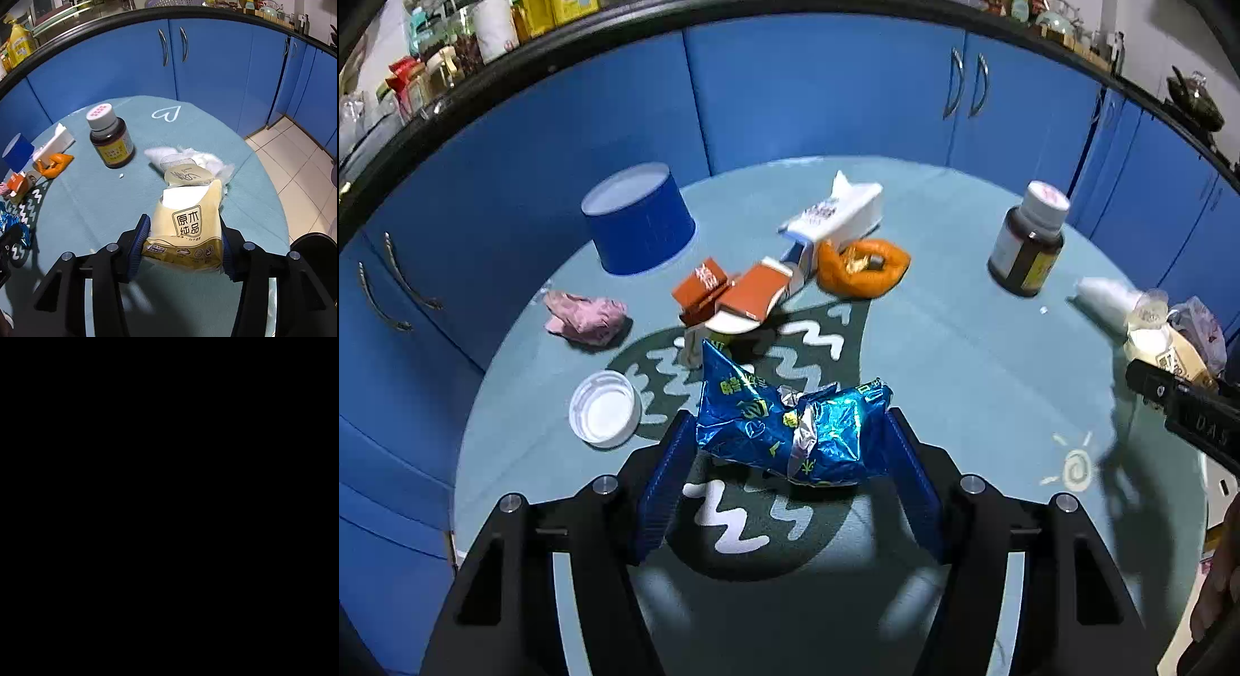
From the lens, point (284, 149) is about 894mm away.
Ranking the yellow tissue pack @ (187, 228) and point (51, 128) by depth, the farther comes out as point (51, 128).
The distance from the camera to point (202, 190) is 111mm.
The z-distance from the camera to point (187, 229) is 94mm.
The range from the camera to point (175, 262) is 78mm.
